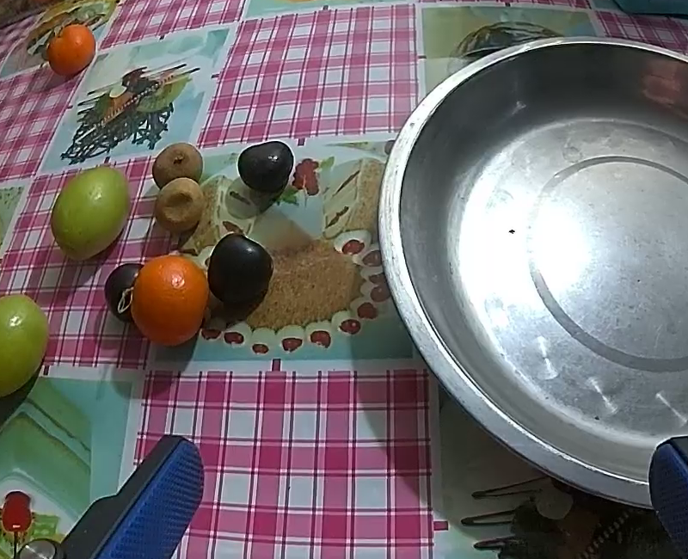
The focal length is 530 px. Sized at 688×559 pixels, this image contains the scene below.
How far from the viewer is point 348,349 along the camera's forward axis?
21.2 centimetres

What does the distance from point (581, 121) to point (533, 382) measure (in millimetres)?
146

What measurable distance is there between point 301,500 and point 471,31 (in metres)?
0.279

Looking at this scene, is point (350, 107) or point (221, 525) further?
point (350, 107)

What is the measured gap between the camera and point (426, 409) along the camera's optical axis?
0.195 meters

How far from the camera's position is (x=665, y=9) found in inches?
11.27

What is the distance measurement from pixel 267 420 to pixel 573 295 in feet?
0.446

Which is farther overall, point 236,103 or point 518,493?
point 236,103

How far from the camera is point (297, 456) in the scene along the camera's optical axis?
0.193 meters

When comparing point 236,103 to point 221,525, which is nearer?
point 221,525

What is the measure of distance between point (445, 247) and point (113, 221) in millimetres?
159

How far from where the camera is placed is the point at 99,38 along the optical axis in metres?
0.366

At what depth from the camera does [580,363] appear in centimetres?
19.2

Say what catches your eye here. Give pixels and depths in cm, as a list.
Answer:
- empty steel pan (633, 258): 21.0 cm

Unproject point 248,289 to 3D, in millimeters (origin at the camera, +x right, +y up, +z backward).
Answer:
(-40, -4, -219)

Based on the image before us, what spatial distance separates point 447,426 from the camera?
19.0cm

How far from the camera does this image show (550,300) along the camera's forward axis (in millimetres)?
207

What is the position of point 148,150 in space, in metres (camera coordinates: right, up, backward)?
(-0.116, 0.074, -0.287)
